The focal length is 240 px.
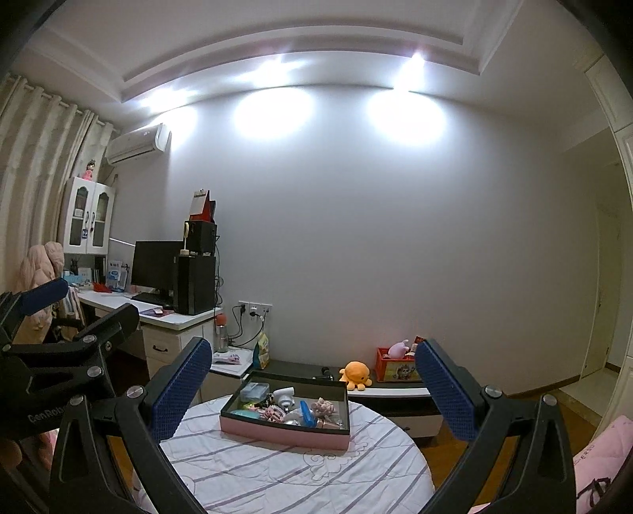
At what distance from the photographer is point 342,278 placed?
1545 millimetres

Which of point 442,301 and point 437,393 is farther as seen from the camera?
point 442,301

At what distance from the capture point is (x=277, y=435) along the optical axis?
41.5 cm

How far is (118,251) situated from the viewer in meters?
1.802

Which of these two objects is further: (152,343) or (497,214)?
(497,214)

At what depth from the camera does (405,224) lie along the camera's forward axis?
149.6cm

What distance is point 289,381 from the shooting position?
2.103ft

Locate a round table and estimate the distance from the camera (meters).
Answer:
(276, 475), 0.319 meters

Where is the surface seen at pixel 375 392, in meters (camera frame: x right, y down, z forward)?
(0.350, 0.668, 1.191)

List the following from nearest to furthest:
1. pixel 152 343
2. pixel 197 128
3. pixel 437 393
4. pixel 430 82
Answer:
pixel 437 393 < pixel 152 343 < pixel 430 82 < pixel 197 128

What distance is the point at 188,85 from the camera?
141.7 centimetres

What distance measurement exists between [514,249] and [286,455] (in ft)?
6.505

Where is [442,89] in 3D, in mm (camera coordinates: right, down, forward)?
(1042, -1440, 1319)

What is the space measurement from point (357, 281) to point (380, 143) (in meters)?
0.985

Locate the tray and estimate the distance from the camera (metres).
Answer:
[283,433], 0.414 metres

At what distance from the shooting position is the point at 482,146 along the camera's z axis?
1.402 meters

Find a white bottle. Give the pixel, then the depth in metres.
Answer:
(285,395), 0.553 metres

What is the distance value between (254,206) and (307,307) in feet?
2.546

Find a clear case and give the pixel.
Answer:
(253, 391)

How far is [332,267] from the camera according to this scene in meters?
1.551

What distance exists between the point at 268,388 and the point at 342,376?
864 millimetres
